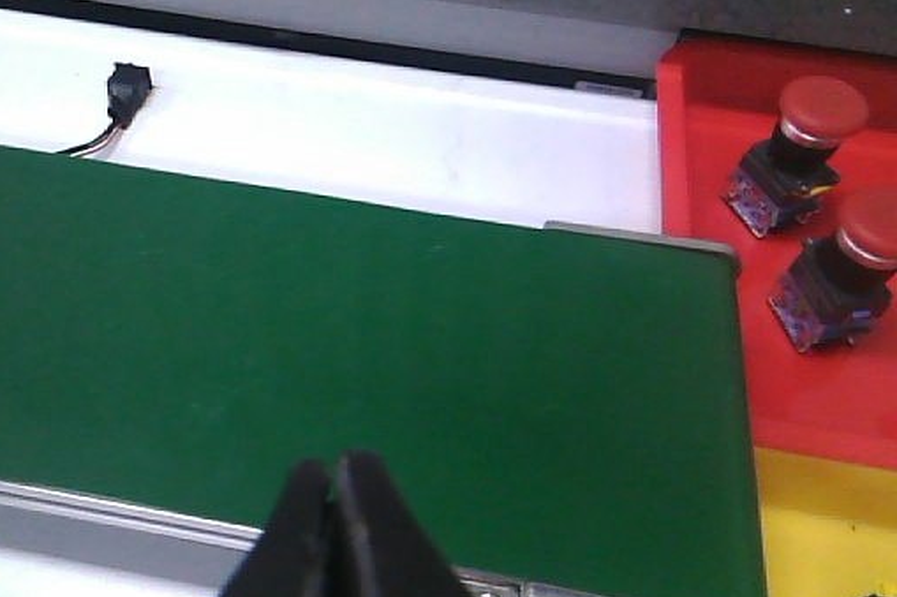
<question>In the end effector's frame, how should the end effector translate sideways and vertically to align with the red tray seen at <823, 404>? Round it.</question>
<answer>right 9in and down 4in</answer>
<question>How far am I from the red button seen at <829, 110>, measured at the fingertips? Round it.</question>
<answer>15in</answer>
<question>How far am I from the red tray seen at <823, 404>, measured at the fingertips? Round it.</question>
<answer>14in</answer>
